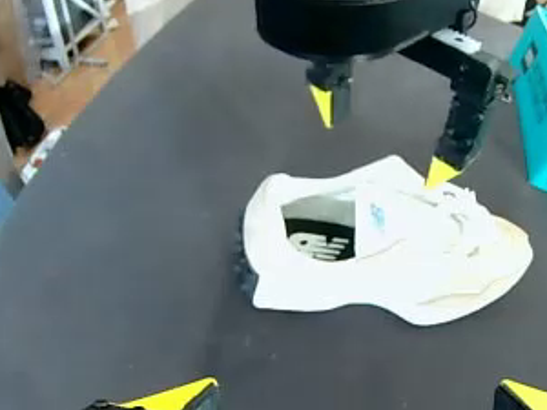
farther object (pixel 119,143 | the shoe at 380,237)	pixel 119,143
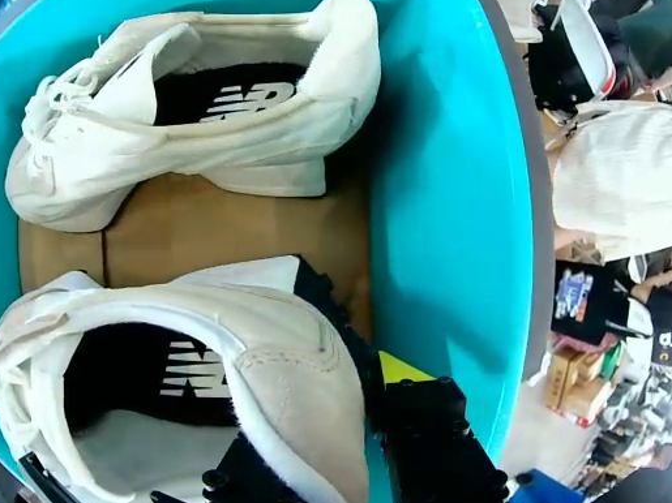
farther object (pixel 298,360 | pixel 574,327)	pixel 574,327
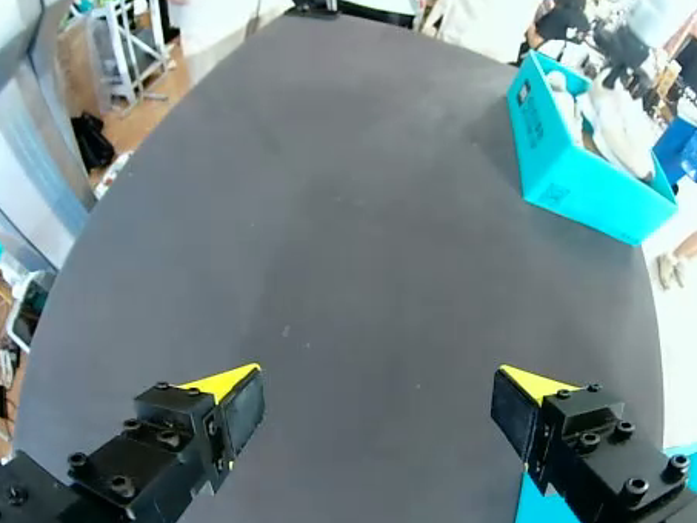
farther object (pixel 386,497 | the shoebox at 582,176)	shoebox at 582,176
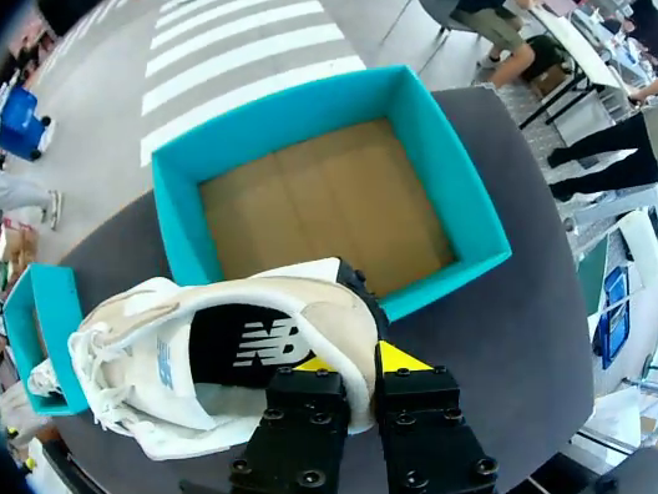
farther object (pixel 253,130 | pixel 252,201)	pixel 252,201
